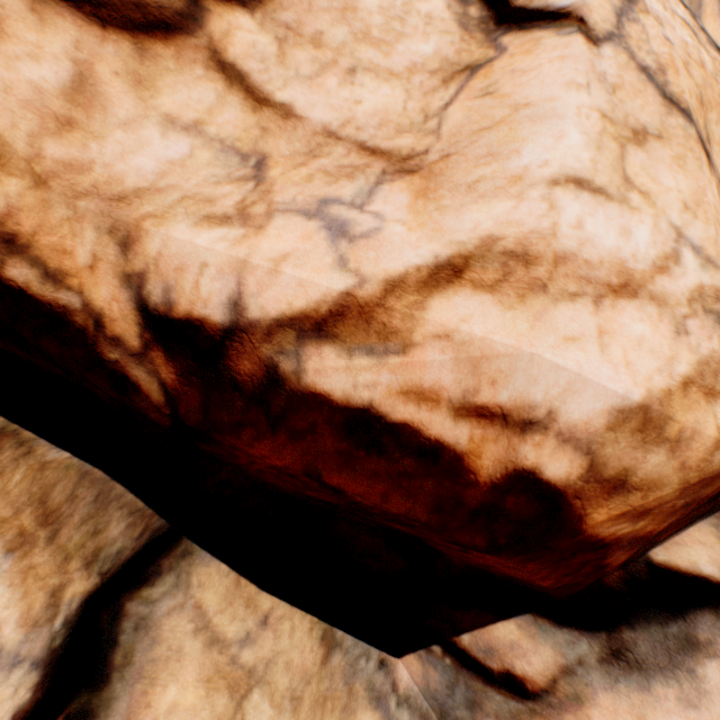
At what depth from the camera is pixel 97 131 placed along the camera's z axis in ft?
9.01

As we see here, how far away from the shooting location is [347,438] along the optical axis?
2.55 metres

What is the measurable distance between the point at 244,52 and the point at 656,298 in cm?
392

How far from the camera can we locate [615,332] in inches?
93.0

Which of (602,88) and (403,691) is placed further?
(403,691)

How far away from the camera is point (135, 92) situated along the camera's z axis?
2.86 metres

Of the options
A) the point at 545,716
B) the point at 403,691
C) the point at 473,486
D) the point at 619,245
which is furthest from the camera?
the point at 403,691

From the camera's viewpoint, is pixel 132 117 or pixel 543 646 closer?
pixel 132 117

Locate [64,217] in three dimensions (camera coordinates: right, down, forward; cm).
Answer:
(-219, -106, 267)

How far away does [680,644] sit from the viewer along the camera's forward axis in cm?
302

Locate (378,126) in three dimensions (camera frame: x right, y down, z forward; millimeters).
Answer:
(177, -2228, 3436)

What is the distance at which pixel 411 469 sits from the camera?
253 cm

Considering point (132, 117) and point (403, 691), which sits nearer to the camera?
point (132, 117)

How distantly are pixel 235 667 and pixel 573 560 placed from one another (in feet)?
10.8

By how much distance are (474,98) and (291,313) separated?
2.90 meters

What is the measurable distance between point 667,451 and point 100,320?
4122 millimetres

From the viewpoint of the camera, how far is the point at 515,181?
9.21 ft

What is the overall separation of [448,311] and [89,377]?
279 centimetres

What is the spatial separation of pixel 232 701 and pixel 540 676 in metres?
2.84

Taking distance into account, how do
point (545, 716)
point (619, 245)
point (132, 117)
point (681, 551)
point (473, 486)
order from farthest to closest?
1. point (681, 551)
2. point (545, 716)
3. point (132, 117)
4. point (619, 245)
5. point (473, 486)

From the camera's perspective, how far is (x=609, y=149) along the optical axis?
3010mm

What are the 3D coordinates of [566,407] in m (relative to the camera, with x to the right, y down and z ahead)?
(1.29, 0.30, 2.25)

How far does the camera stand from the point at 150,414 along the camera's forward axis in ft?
10.4
